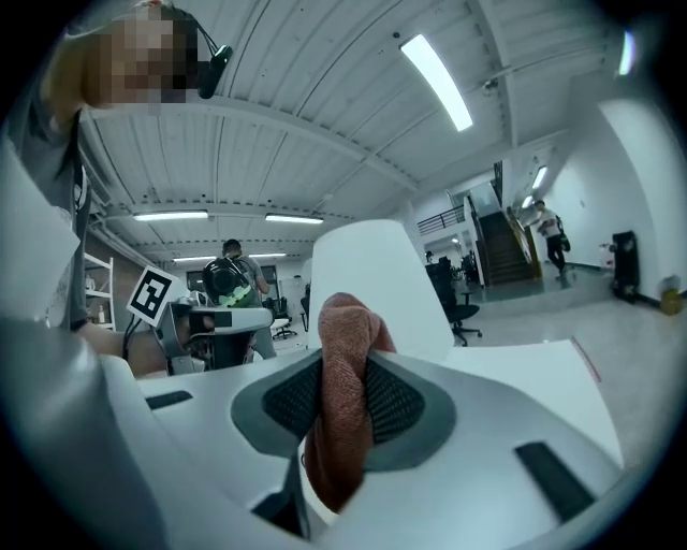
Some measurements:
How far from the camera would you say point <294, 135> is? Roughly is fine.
Point <294, 135> sits about 155 cm away.
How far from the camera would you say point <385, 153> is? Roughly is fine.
Point <385, 153> sits about 206 cm away.
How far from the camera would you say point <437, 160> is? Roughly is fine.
Point <437, 160> sits about 225 cm away.
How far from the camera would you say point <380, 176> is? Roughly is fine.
Point <380, 176> sits about 264 cm away.
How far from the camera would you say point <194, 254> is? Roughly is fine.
Point <194, 254> sits about 356 cm away.
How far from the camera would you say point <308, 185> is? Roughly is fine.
Point <308, 185> sits about 258 cm away.
